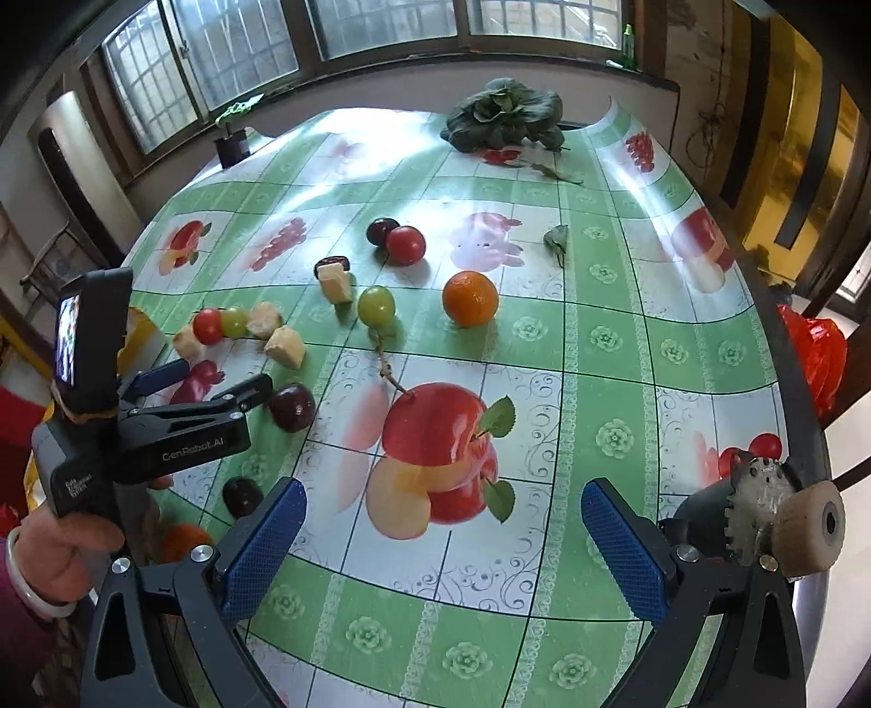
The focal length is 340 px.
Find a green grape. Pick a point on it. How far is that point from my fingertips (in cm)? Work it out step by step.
Where the fingertips would meet: pixel (441, 479), depth: about 12.9 cm
Green grape: pixel (376, 305), depth: about 21.0 cm
Forward = object depth - fingertip depth = 21.0 - 12.9 = 8.1 cm
Right of the fingertips: about -4.1 cm
Down from the fingertips: about -8.9 cm
Total distance = sqrt(forward^2 + right^2 + down^2) = sqrt(8.1^2 + (-4.1)^2 + (-8.9)^2) = 12.7 cm
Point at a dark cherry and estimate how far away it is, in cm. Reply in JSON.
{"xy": [244, 497], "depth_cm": 15.5}
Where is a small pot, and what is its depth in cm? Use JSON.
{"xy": [233, 143], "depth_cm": 37.6}
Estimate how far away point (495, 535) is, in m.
0.151
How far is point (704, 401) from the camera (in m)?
0.165
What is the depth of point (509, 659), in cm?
11.7
